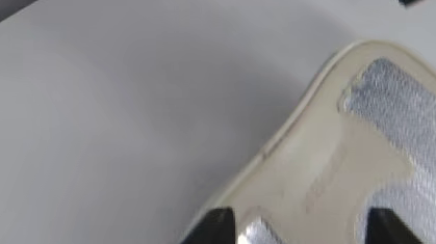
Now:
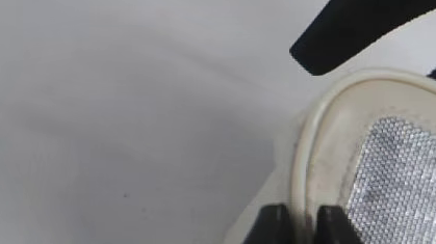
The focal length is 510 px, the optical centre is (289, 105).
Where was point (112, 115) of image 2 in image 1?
[211, 66]
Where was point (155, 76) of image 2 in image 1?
[241, 50]
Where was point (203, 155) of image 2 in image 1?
[260, 99]
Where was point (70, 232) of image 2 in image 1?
[173, 121]
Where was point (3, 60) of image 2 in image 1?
[157, 24]
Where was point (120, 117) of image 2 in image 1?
[215, 68]
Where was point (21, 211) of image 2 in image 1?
[149, 103]
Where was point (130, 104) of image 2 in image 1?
[223, 62]
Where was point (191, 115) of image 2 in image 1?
[258, 76]
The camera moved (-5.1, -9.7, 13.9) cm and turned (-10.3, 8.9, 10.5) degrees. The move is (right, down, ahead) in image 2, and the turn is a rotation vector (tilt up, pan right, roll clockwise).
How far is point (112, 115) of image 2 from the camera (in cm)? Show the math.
In image 1: (211, 66)
Lens distortion: small
Corrected for the turn = (211, 66) rotated by (10.3, -8.9, -10.5) degrees = (109, -8)
Shift in y = -8 - 115 = -123 px
Pixels from centre = -8 - 105 = -113 px
Depth = (focal length × move down - pixels from centre × move ahead) / shift = (510 × (-9.7) - (-113) × 13.9) / (-123) = (-4947 - (-1570.7)) / (-123) = -3376.3 / (-123) = 27.4 cm
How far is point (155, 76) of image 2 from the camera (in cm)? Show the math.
In image 1: (241, 50)
Lens distortion: small
Corrected for the turn = (241, 50) rotated by (10.3, -8.9, -10.5) degrees = (138, -30)
Shift in y = -30 - 76 = -106 px
Pixels from centre = -30 - 105 = -135 px
Depth = (focal length × move down - pixels from centre × move ahead) / shift = (510 × (-9.7) - (-135) × 13.9) / (-106) = (-4947 - (-1876.5)) / (-106) = -3070.5 / (-106) = 29.0 cm
